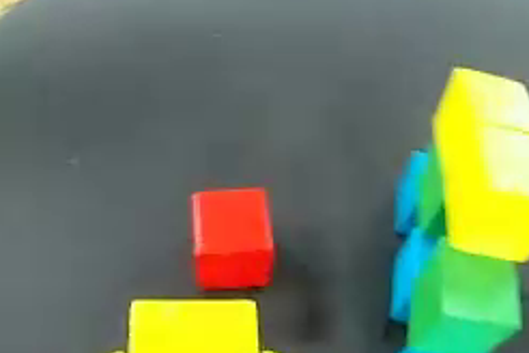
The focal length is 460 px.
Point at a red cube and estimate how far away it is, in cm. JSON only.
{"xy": [231, 224], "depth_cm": 17.9}
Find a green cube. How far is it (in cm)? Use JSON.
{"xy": [465, 304], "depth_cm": 12.0}
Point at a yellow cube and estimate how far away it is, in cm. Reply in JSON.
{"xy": [192, 349], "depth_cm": 10.4}
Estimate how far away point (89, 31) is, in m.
0.334
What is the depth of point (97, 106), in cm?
27.4
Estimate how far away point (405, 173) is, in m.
0.213
